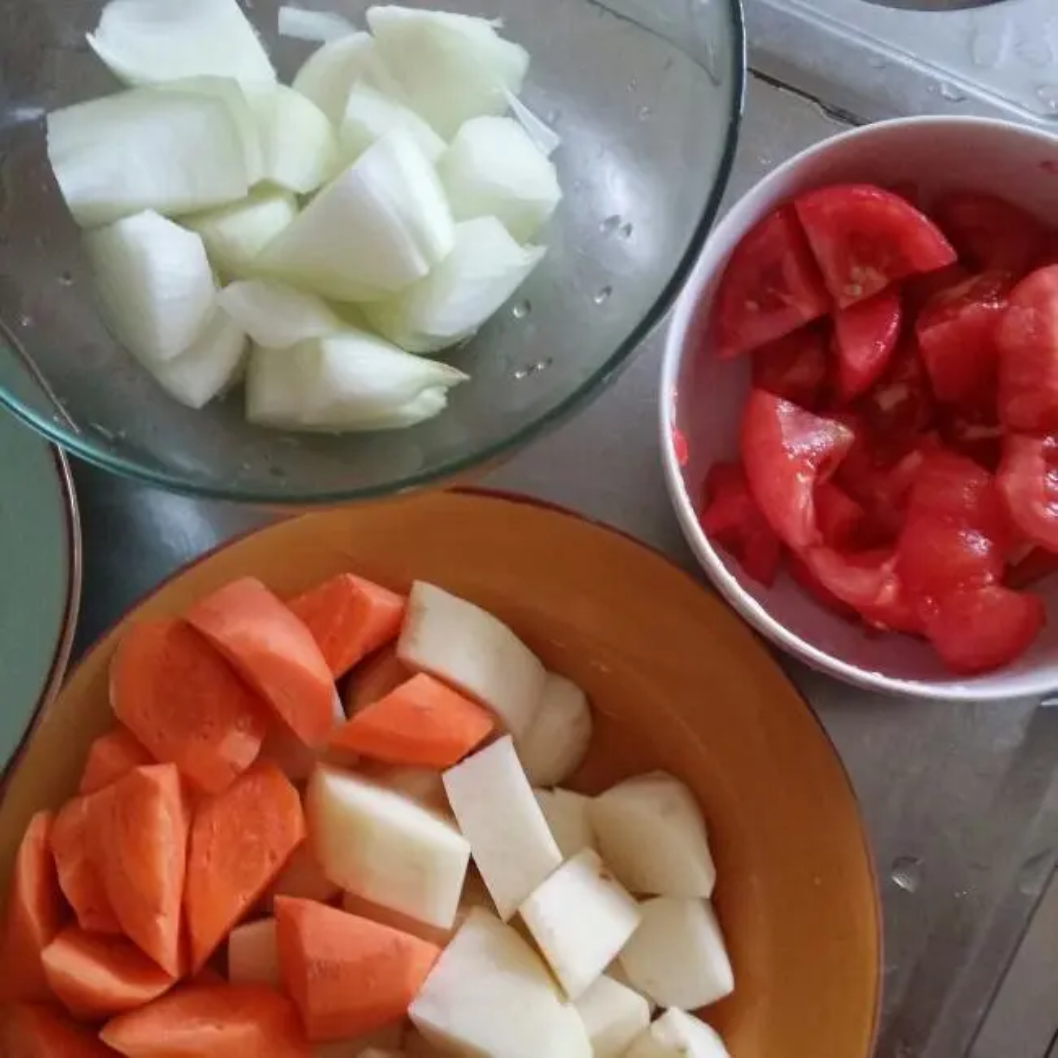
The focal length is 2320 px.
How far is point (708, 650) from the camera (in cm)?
52.0
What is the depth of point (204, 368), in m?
0.466
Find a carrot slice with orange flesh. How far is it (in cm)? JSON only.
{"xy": [145, 858], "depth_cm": 49.7}
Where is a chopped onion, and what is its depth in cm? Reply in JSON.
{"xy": [344, 384], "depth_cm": 46.0}
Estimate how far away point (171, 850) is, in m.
0.502
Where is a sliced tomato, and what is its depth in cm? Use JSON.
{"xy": [868, 240], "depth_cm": 50.0}
